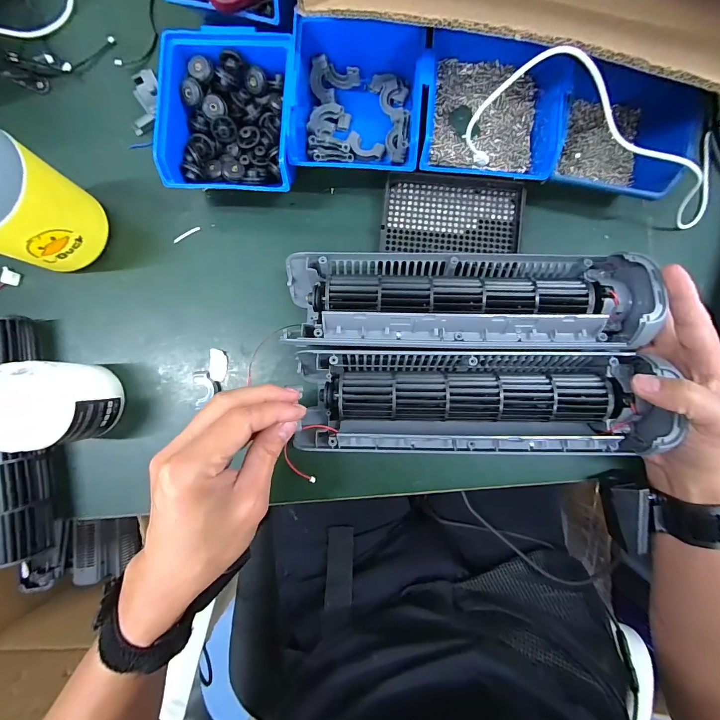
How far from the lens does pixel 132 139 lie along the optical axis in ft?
1.220

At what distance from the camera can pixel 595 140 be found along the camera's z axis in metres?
0.349

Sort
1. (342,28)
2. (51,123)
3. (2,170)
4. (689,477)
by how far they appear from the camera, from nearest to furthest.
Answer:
(2,170) → (689,477) → (342,28) → (51,123)

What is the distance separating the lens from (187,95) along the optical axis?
1.059ft

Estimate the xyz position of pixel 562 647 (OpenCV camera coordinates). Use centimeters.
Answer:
(20.6, 29.3, 35.6)

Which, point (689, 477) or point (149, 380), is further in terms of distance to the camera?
point (149, 380)

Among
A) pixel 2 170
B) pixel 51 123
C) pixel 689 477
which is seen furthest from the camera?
pixel 51 123

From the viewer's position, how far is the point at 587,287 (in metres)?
0.295

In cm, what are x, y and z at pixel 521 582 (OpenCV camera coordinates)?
(18.7, 25.7, 40.3)

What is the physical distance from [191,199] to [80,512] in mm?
343

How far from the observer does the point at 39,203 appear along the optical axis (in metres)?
0.287

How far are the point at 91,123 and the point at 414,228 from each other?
1.208 feet

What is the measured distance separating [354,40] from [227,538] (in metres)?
0.448

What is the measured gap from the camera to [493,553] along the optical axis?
440 millimetres

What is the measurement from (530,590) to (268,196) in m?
0.521

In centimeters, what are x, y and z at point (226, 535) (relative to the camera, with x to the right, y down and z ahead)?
(-8.5, 11.2, 22.2)

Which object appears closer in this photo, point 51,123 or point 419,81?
point 419,81

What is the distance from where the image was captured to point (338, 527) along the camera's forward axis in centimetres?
46.1

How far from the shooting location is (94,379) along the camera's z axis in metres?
0.332

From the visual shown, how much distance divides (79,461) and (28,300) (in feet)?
0.585

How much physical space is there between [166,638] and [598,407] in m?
0.363

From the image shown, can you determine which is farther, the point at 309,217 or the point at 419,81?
the point at 309,217

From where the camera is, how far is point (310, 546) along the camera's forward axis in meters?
0.453
